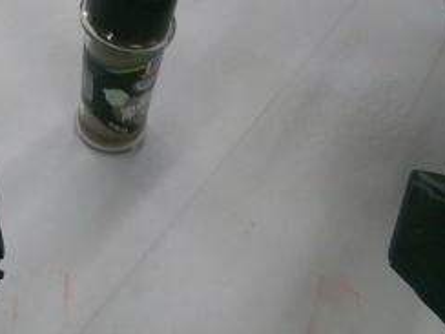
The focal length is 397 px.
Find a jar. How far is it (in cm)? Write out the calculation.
Location: (117, 86)
Edge pixels: (82, 74), (157, 76)
Apparent size = sqrt((157 - 82)^2 + (76 - 74)^2) = 75 px
Physical size: about 3.6 cm
Depth = focal length * physical size / apparent size = 397 * 3.6 / 75 = 19.1 cm
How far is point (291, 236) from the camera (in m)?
0.233
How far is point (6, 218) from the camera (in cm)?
19.8
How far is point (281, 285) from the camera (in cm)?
21.7
